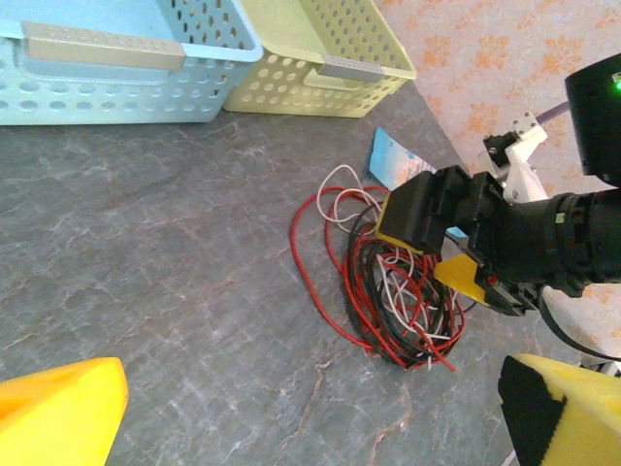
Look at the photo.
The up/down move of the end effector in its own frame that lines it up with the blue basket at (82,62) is 3 inches up.
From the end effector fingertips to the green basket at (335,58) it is 12 inches.
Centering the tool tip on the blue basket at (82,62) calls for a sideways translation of 5 inches left.
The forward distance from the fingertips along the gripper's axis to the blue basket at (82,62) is 6 inches.
